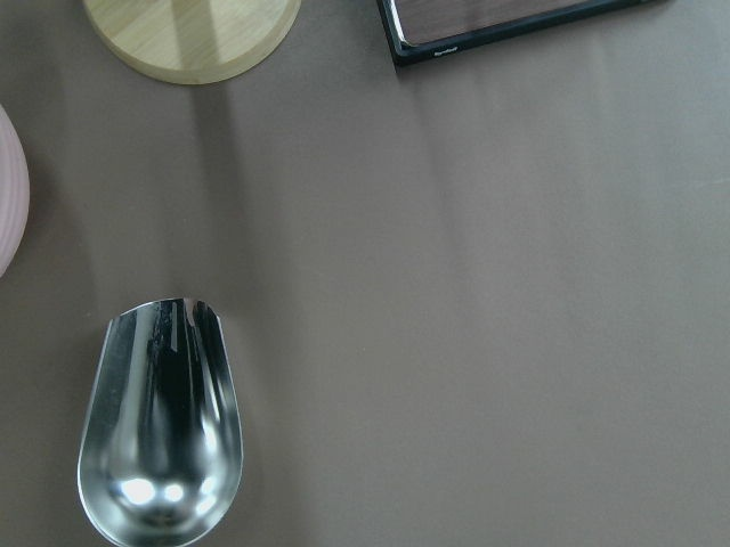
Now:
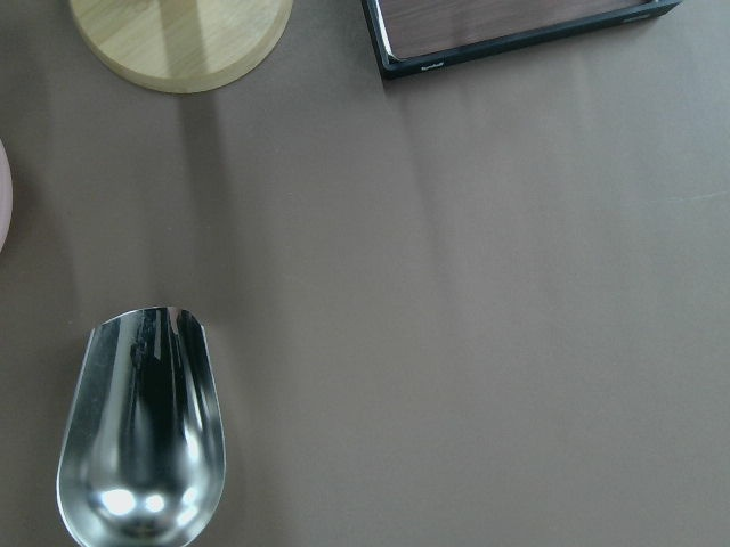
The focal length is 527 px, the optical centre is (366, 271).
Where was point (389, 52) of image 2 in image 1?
[402, 38]
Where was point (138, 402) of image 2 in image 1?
[156, 393]
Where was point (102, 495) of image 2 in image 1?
[121, 484]
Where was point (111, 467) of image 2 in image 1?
[130, 457]
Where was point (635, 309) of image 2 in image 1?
[657, 296]
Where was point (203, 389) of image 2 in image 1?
[220, 380]
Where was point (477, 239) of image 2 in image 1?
[493, 227]
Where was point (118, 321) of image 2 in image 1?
[135, 313]
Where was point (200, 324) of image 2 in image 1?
[216, 315]
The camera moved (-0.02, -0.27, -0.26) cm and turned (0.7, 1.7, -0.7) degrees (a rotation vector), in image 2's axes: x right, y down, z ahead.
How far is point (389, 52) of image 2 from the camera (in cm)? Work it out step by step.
Match in image 1: (402, 38)
Lens distortion: small
Corrected for the turn = (402, 38) rotated by (-0.7, -1.7, 0.7) degrees = (389, 46)
Parallax in y = 46 - 52 = -6 px, too small to triangulate
Depth ≈ 35.6 cm
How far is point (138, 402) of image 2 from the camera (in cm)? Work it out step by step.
Match in image 1: (156, 393)
Lens distortion: small
Corrected for the turn = (156, 393) rotated by (-0.7, -1.7, 0.7) degrees = (135, 399)
Parallax in x = 135 - 138 = -3 px, too small to triangulate
Depth ≈ 32.4 cm
